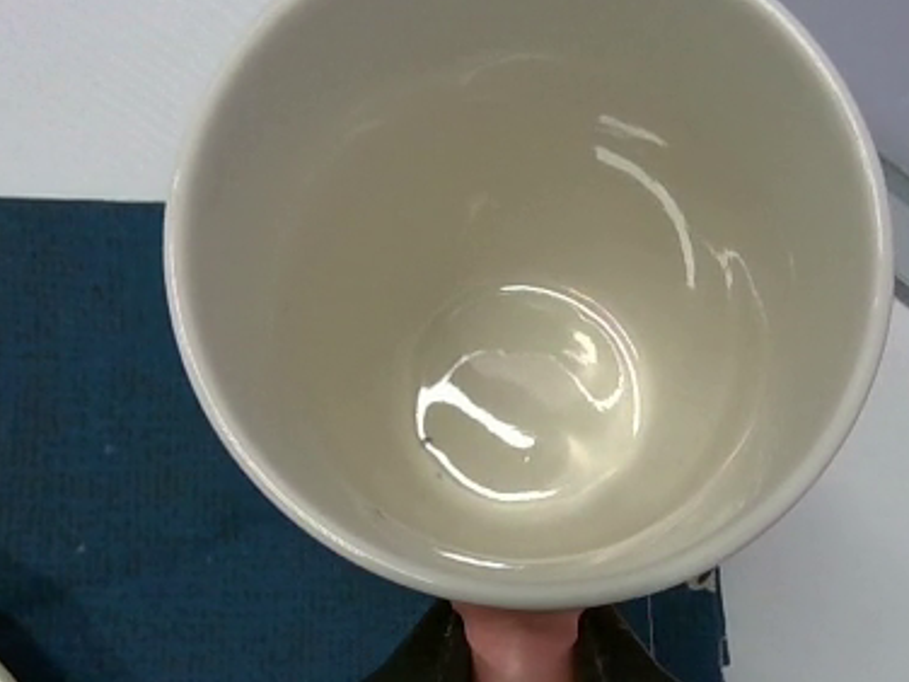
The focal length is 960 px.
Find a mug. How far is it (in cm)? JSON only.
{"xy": [533, 284], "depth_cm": 15.0}
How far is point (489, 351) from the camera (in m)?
0.151
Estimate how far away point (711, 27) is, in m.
0.113
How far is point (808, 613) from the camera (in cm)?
24.3
